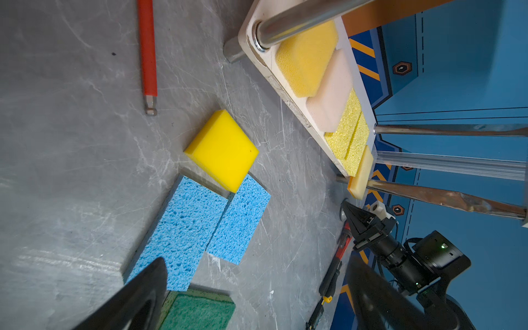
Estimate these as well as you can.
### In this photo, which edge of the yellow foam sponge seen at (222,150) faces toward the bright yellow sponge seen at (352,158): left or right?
Right.

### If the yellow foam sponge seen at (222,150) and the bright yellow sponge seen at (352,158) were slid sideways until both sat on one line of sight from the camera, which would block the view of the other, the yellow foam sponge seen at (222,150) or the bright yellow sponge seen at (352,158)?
The yellow foam sponge.

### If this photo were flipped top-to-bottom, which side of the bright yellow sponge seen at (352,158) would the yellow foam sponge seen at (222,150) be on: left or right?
Left.

